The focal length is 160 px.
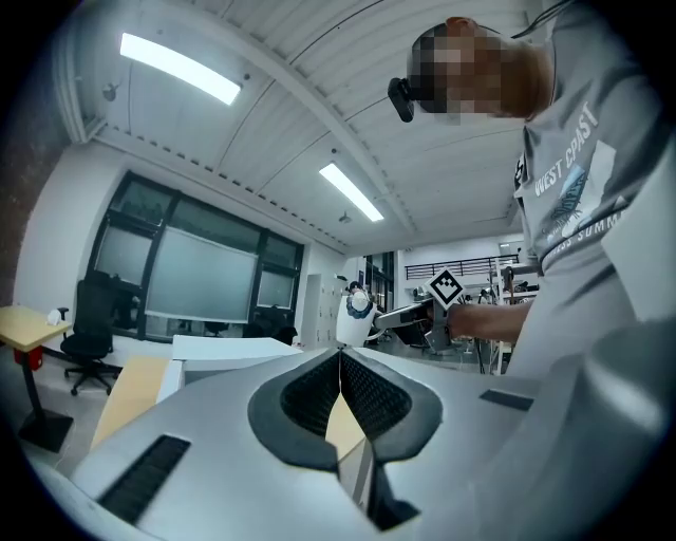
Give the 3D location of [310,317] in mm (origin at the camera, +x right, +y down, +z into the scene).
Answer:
(-587, 948, 3103)

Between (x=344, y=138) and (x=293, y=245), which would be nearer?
(x=344, y=138)

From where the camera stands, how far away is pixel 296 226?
3.306 m

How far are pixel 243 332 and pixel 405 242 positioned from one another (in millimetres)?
3929

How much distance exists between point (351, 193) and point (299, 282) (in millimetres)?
2359

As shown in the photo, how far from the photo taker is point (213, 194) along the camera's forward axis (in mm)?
2056

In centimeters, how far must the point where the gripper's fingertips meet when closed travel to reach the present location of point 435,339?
28.2

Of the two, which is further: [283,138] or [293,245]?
[293,245]

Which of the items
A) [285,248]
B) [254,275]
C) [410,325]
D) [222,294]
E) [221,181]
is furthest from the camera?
[285,248]

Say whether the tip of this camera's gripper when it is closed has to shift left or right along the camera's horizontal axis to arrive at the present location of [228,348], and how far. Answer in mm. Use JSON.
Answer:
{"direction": "left", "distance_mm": 420}

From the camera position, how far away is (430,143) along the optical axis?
137.7 cm

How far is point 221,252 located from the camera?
8.114ft

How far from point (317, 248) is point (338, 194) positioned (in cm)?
161.4

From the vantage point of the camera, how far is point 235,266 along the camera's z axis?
265.8cm

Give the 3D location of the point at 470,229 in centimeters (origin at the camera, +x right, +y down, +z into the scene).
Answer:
(270.5, -83.6, 271.7)

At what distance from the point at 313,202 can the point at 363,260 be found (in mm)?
2925

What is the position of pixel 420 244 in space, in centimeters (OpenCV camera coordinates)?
(185.9, -58.6, 340.4)

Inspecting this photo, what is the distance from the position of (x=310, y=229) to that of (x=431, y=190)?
2.570 metres

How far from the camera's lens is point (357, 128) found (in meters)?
1.360

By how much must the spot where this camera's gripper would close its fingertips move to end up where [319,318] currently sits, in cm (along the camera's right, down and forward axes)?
(-39.3, 88.7, 291.0)

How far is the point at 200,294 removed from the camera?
2.136 m

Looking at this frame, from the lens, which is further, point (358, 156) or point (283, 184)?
point (283, 184)

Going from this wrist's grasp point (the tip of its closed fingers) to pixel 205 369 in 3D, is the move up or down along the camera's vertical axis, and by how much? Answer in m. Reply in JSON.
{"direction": "down", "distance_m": 0.226}

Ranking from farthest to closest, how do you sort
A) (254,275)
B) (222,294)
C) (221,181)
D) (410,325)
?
(254,275)
(222,294)
(221,181)
(410,325)

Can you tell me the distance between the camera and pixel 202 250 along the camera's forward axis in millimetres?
2206

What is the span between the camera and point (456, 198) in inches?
84.75

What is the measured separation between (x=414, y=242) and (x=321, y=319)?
264.0 cm
